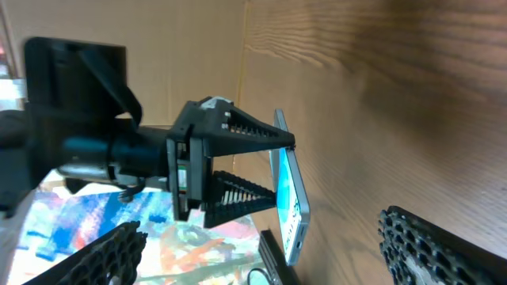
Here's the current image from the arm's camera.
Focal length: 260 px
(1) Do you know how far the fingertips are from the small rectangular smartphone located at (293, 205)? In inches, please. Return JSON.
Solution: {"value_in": 3.9}
